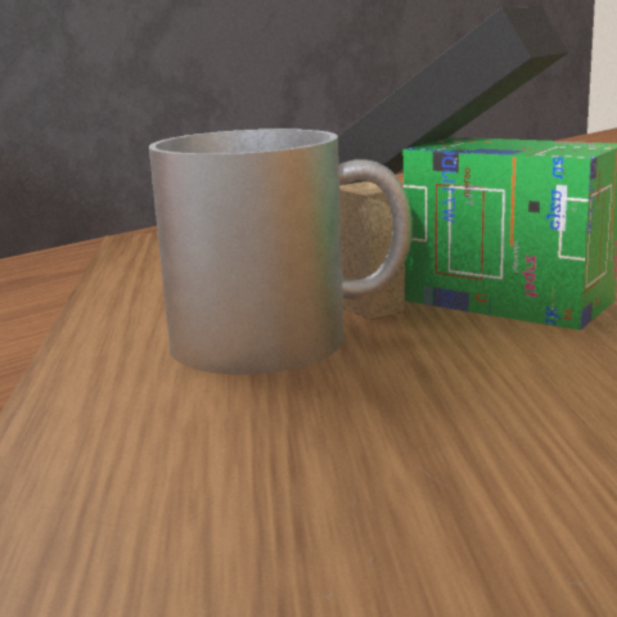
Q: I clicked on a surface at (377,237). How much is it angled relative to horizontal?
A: About 90°.
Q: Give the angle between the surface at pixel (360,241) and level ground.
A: About 90°.
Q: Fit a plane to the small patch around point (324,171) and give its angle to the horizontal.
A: About 90°.
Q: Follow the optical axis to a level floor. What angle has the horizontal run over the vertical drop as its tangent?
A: About 72°.
